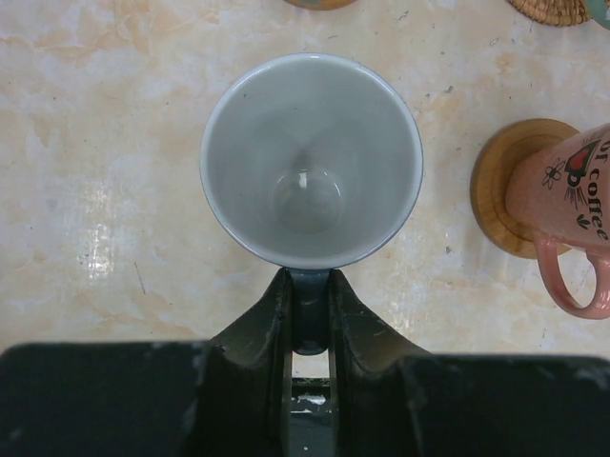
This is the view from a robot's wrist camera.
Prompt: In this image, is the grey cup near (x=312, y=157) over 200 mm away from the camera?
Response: no

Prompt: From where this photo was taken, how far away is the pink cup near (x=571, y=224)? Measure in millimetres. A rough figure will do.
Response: Maybe 173 mm.

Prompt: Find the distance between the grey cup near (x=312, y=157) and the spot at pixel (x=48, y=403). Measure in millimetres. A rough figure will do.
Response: approx 133 mm

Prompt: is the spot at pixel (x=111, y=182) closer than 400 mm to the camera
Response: yes

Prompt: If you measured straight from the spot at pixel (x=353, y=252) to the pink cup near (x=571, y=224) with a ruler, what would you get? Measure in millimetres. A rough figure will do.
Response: Estimated: 125 mm.

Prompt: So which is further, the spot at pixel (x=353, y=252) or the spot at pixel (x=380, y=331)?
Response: The spot at pixel (x=353, y=252) is farther.

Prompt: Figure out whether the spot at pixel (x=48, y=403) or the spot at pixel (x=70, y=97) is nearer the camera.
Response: The spot at pixel (x=48, y=403), by the look of it.

